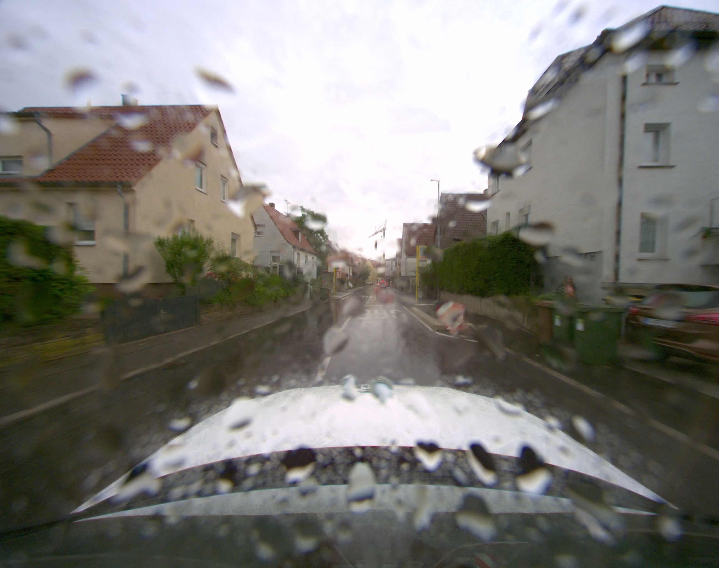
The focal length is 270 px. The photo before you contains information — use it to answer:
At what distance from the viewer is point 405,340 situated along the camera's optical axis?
8.32m

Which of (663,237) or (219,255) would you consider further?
(219,255)

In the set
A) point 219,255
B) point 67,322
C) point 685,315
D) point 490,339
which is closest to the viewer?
point 685,315

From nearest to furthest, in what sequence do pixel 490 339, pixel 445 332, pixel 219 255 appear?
pixel 490 339
pixel 445 332
pixel 219 255

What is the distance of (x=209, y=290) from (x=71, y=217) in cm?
493

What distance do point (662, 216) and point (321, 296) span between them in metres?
19.3

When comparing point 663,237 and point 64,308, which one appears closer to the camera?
point 64,308

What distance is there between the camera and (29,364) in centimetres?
453

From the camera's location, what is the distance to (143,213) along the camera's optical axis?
904 cm

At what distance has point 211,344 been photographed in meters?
6.81

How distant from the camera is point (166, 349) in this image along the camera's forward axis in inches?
241

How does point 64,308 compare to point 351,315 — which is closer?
point 64,308

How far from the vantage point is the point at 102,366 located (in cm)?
480

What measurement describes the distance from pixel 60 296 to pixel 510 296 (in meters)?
11.2

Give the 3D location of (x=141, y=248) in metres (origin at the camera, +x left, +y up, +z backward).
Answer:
(7.45, 1.13, -8.96)

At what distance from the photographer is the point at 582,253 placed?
28.1 feet

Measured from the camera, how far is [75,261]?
18.4 ft

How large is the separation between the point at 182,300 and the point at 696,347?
454 inches

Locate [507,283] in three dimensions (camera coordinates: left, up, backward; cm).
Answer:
(-478, -2, -898)

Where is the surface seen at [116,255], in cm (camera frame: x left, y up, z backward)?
(812, 88, -880)

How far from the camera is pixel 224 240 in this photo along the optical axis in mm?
13773

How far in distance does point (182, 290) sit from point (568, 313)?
443 inches

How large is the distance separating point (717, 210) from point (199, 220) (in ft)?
58.5
